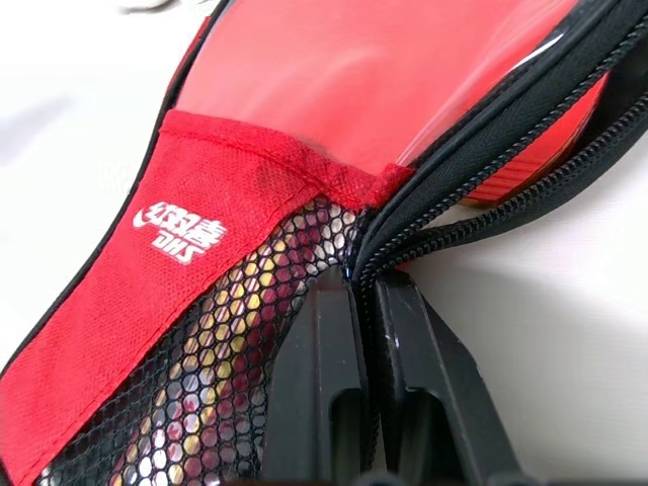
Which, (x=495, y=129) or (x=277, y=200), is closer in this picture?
(x=495, y=129)

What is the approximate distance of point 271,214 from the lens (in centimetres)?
10.2

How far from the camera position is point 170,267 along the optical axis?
109mm

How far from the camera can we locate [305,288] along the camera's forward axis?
0.09 meters

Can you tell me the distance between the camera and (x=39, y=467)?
0.10 meters

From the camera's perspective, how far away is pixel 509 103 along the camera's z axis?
0.238ft

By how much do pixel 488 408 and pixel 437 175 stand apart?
0.04 meters

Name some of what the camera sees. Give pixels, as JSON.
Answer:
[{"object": "paddle", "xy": [525, 151]}]

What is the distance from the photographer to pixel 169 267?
109mm

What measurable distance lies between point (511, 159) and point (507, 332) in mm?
39

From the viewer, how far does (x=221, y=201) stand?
0.366ft

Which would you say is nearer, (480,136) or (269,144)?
(480,136)

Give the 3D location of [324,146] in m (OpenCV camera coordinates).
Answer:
(0.001, -0.027, 0.110)

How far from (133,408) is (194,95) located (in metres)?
0.11

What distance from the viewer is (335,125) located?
0.367 feet

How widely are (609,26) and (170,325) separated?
0.359ft

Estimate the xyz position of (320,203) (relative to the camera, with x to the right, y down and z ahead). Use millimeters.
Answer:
(0, -10, 101)
